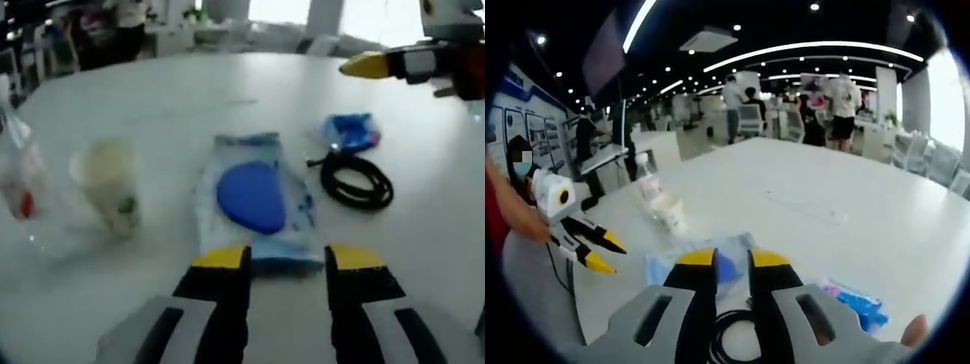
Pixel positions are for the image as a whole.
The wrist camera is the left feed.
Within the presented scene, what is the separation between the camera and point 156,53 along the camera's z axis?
245.6 cm

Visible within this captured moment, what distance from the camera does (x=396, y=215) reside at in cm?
24.0

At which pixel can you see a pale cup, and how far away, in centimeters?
(109, 184), 15.8 centimeters

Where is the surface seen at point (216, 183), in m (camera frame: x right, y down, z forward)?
(-0.030, 0.002, 0.261)

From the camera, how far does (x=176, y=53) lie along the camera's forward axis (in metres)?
2.589

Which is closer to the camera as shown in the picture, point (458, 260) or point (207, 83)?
point (458, 260)

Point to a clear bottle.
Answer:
(18,169)

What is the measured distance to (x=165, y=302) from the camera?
0.229ft

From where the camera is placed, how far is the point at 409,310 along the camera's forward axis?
0.053 m

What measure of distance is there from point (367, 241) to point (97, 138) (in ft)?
1.416

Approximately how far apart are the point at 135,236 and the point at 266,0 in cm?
437.6

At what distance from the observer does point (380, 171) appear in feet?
0.954

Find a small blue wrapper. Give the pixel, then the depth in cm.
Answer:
(352, 129), 38.2 cm

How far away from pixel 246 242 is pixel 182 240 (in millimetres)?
63

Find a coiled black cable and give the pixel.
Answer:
(357,180)

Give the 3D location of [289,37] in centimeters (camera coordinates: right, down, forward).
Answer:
(47.4, -161.5, 213.1)

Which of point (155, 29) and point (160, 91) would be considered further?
point (155, 29)

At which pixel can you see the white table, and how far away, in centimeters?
[191, 103], 46.7 centimeters

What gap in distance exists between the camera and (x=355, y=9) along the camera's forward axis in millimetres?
1870

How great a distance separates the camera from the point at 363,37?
1958 mm

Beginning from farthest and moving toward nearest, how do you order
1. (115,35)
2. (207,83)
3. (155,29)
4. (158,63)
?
(155,29) > (115,35) > (158,63) > (207,83)

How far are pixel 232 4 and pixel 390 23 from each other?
371.8 cm
